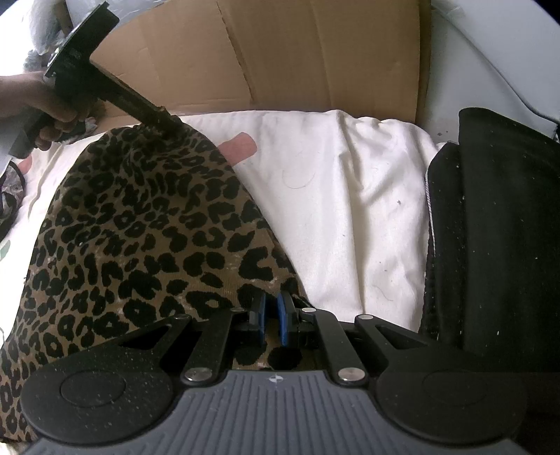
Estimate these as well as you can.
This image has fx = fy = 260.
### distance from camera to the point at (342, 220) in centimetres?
18.1 centimeters

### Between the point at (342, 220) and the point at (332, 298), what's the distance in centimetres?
5.7 centimeters

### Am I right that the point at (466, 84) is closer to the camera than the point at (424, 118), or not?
Yes

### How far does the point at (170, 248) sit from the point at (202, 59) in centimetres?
30.6 centimeters

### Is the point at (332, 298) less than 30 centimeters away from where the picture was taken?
Yes

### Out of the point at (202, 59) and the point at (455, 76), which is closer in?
The point at (455, 76)

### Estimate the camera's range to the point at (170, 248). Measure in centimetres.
19.6 centimeters

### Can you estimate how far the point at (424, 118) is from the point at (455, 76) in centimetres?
7.1 centimeters

